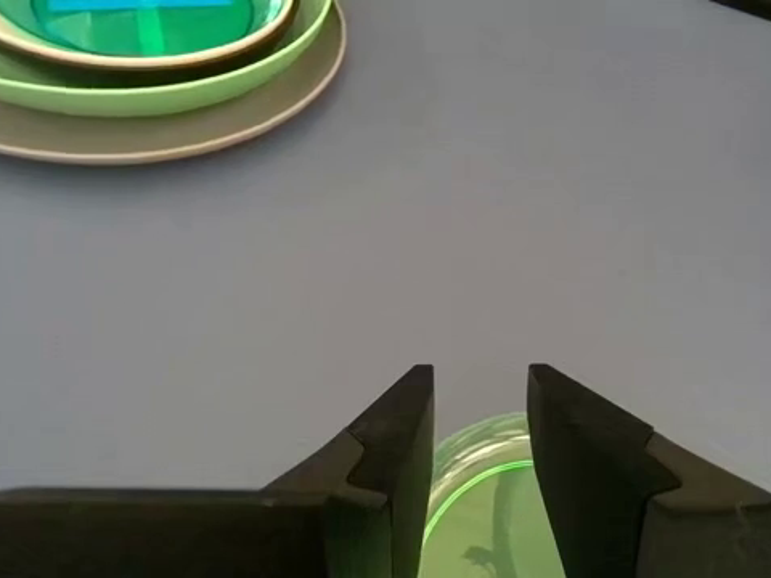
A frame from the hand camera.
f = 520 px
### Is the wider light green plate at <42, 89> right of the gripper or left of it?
Left.

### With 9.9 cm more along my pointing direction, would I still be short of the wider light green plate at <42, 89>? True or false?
True.

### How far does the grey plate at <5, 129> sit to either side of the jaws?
Left 21.5 cm.

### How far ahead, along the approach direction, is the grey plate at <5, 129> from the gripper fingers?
Roughly 16.2 cm.

